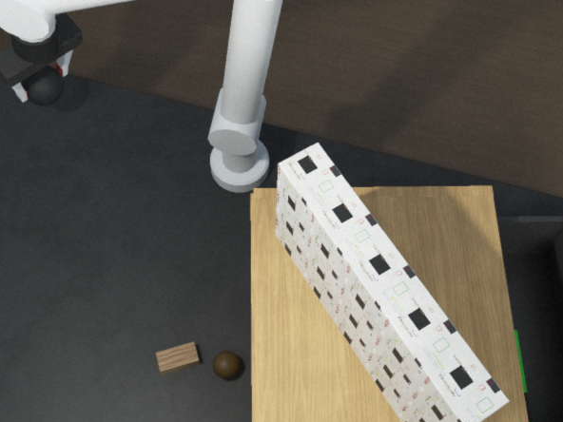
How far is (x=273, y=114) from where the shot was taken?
2.21 meters

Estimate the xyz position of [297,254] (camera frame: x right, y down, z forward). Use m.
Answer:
(0.018, 0.051, 0.922)

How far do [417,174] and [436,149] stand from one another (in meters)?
0.81

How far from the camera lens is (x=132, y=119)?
4.685 feet

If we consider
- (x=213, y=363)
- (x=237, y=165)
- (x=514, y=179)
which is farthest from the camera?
(x=514, y=179)

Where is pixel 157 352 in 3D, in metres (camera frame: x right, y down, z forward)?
(-0.193, 0.220, 1.219)

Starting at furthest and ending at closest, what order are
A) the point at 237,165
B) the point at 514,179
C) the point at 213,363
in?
1. the point at 514,179
2. the point at 237,165
3. the point at 213,363

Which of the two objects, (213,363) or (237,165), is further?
(237,165)

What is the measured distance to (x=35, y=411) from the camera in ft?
3.94

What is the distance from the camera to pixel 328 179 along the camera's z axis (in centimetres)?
79.9

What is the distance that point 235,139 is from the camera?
1.22 m

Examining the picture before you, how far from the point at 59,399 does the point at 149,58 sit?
4.290ft

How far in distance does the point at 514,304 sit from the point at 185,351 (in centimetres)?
49.9

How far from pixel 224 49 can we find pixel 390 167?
3.463 ft

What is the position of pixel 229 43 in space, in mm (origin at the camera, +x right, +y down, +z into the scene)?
(-70, -225, 1048)

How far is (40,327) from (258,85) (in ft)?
1.74

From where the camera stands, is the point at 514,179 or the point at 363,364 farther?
the point at 514,179

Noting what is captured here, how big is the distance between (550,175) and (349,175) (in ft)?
3.21

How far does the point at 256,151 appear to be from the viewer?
132.6 centimetres

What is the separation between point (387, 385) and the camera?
0.85 metres

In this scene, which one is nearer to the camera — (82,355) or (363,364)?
(363,364)

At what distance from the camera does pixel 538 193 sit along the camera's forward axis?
138.1 centimetres

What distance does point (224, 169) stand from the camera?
1.35 metres
